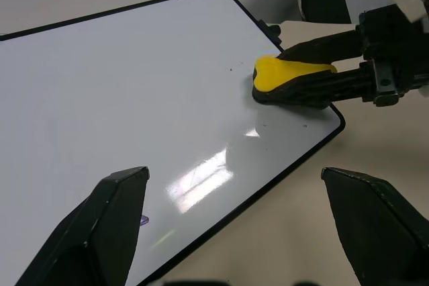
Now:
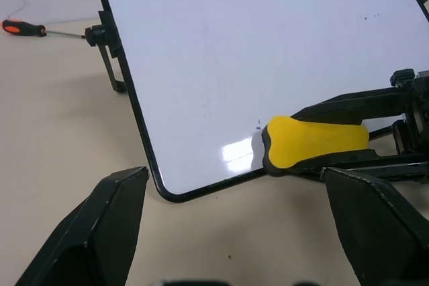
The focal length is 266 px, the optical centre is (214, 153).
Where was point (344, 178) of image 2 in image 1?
on the gripper
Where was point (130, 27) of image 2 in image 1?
out of view
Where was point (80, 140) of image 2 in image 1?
out of view
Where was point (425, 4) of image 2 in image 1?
[281, 43]
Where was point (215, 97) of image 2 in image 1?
hidden
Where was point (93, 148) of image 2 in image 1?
out of view
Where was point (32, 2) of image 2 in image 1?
out of view
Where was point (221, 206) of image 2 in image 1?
out of view
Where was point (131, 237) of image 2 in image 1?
on the gripper
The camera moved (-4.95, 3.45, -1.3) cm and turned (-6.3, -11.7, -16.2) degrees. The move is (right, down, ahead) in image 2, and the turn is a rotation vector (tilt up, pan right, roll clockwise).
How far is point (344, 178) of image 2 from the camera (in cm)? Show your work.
In image 1: it moves with the camera, so can't triangulate
Estimated depth ≈ 9.1 cm
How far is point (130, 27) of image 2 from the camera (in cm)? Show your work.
In image 1: out of view, so can't triangulate
Estimated depth ≈ 18.4 cm
